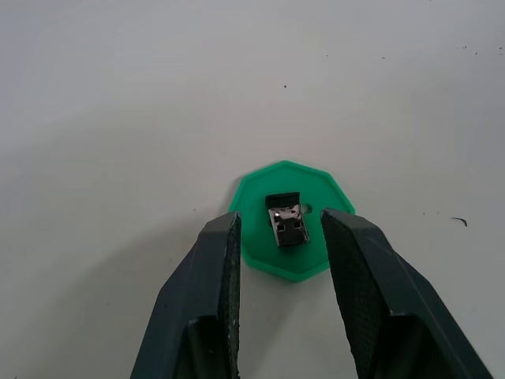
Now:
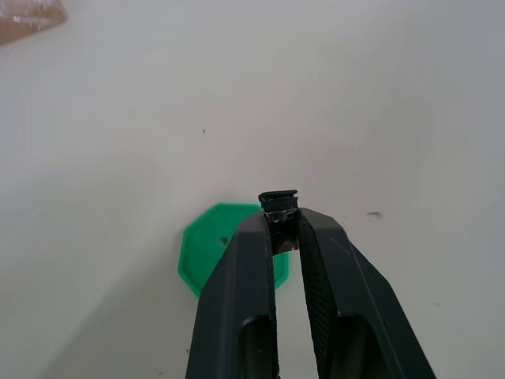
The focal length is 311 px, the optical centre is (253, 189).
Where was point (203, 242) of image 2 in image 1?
[259, 195]
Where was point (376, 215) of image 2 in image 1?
[463, 222]
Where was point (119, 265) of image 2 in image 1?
[164, 196]
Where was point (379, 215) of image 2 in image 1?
[466, 223]
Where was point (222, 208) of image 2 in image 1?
[287, 166]
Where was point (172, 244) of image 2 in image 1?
[225, 189]
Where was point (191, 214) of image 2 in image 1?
[252, 164]
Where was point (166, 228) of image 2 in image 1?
[223, 172]
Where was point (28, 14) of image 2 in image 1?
out of view
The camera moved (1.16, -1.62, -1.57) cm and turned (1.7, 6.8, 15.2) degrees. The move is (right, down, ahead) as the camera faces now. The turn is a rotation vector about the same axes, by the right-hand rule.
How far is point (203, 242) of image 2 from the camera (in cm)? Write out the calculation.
In image 1: (259, 195)
Lens distortion: small
With the camera's turn undone = (259, 195) rotated by (-1.7, -6.8, -15.2) degrees = (225, 207)
Disparity in y = 207 − 242 = -35 px
Pixels from centre = 207 − 189 = 18 px
Depth = (focal length × move down − pixels from centre × move ahead) / disparity = (311 × (-1.62) − 18 × (-1.57)) / (-35) = (-503.82 − (-28.26)) / (-35) = -475.56 / (-35) = 13.6 cm
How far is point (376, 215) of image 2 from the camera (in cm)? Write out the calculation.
In image 1: (463, 222)
Lens distortion: small
With the camera's turn undone = (463, 222) rotated by (-1.7, -6.8, -15.2) degrees = (416, 181)
Disparity in x = 416 − 376 = 40 px
Pixels from centre = 416 − 253 = 163 px
Depth = (focal length × move right − pixels from centre × move ahead) / disparity = (311 × 1.16 − 163 × (-1.57)) / 40 = (360.76 − (-255.91)) / 40 = 616.67 / 40 = 15.4 cm
